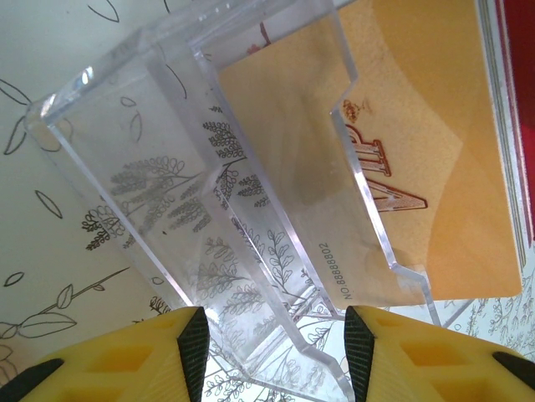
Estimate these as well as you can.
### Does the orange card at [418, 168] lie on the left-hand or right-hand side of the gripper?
Right

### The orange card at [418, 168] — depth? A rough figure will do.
8 centimetres

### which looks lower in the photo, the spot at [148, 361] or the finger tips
The spot at [148, 361]

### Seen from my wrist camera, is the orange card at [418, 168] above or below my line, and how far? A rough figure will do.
5 centimetres up

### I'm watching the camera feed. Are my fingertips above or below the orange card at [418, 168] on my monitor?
Below

